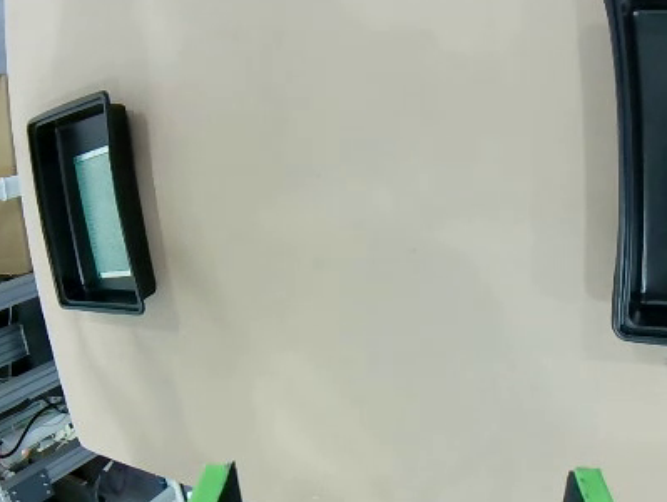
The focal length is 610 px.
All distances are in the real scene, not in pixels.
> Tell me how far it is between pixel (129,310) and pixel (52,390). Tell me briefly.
roughly 1434 mm
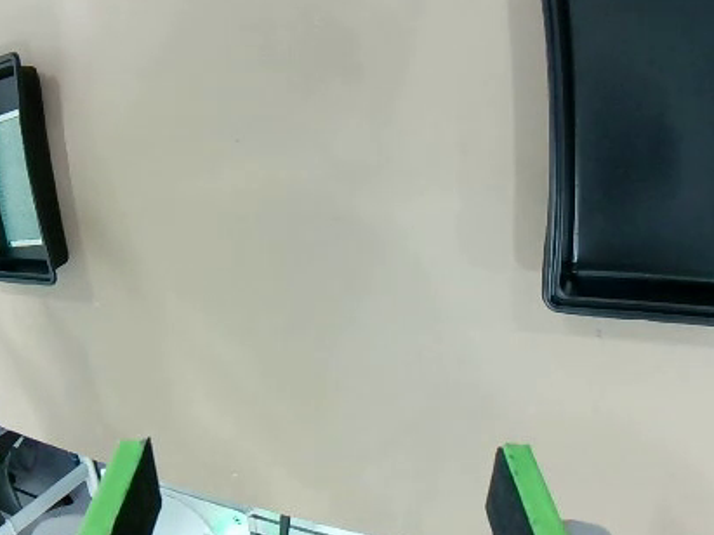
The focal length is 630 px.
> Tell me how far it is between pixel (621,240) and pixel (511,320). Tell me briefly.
roughly 80 mm
